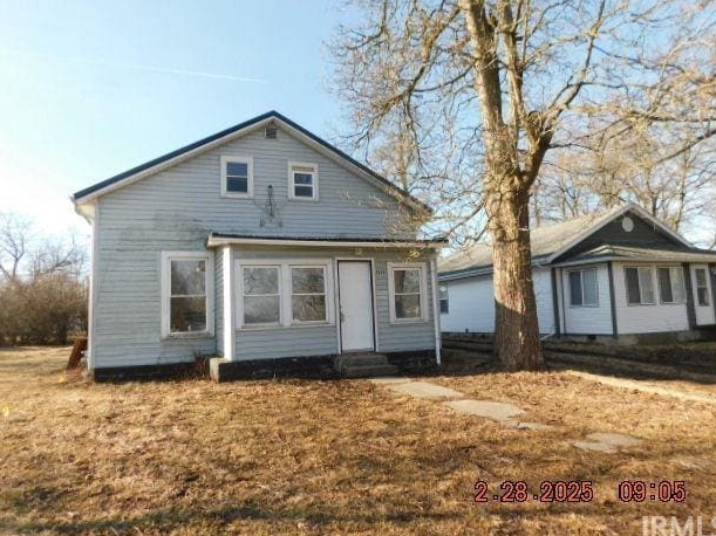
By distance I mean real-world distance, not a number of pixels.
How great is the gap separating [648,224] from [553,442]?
59.0 feet

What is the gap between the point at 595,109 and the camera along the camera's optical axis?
793 cm

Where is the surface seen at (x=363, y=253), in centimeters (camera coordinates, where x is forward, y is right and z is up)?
(1192, 14, 36)

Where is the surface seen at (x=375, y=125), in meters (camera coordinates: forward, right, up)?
(12.33, 0.45, 3.66)

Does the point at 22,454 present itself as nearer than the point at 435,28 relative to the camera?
Yes

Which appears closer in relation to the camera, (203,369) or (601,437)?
(601,437)

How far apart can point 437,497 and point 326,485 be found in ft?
3.18

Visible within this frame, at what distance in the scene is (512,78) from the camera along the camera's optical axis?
952 centimetres

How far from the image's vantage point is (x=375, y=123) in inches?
482

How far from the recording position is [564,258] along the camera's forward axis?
696 inches

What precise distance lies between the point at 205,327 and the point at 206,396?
11.9ft

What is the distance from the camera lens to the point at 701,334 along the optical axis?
690 inches

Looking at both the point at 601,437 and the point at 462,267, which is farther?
the point at 462,267

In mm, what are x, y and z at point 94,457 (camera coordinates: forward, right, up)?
(5166, -2850, -2045)

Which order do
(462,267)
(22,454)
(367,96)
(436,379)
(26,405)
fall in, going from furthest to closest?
(462,267), (367,96), (436,379), (26,405), (22,454)

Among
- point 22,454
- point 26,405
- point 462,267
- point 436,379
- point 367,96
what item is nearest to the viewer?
point 22,454

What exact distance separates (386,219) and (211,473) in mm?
9741

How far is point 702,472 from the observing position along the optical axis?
4273 mm

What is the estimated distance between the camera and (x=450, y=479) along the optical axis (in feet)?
13.8

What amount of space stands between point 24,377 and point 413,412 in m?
10.9

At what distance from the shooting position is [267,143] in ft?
42.5

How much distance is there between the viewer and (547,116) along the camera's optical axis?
852 centimetres

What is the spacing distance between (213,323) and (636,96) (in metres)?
10.00
